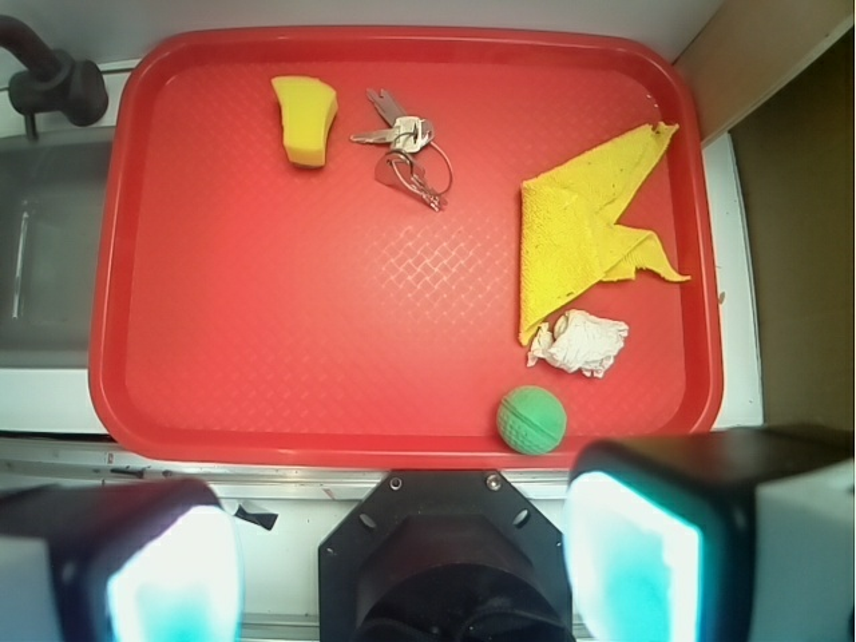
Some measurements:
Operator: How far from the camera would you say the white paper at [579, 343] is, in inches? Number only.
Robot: 10.3
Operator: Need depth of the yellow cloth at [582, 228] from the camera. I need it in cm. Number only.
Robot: 26.5
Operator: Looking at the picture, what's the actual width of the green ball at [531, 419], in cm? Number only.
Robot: 3.8
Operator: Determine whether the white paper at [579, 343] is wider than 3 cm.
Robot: Yes.
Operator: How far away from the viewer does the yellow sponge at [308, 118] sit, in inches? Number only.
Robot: 10.7
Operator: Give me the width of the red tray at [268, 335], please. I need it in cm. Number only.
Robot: 40.5
